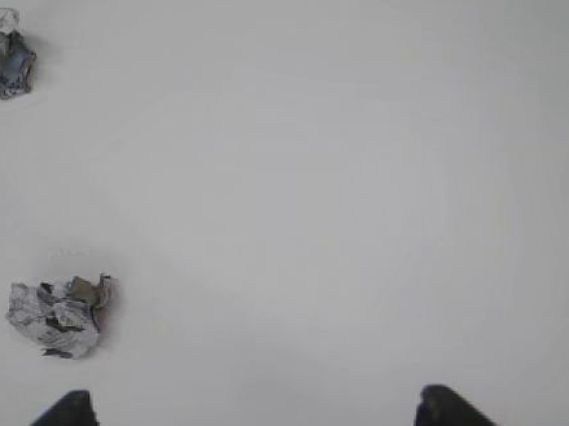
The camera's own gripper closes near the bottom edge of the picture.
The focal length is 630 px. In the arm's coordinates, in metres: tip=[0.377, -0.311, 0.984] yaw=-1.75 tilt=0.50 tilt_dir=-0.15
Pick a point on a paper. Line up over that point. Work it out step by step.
Paper: pixel (55, 313)
Spot straight below the gripper: (252, 351)
Error right in the picture ≈ -0.096 m
Error up in the picture ≈ 0.020 m
Picture right, in the arm's axes = (cos(yaw), sin(yaw)) = (cos(-1.75), sin(-1.75)) = (-0.178, -0.984)
Picture up, in the arm's axes = (-sin(yaw), cos(yaw)) = (0.984, -0.178)
Move = error right × picture right + error up × picture up = -0.096 × (-0.178, -0.984) + 0.020 × (0.984, -0.178) = (0.037, 0.091) m
New position = tip + move = (0.377, -0.311) + (0.037, 0.091) = (0.414, -0.220) m
Distance to move = √(0.037² + 0.091²) = 0.098 m
Lined up before the move (within 0.02 m)? 0.098 ≥ 0.02, so no
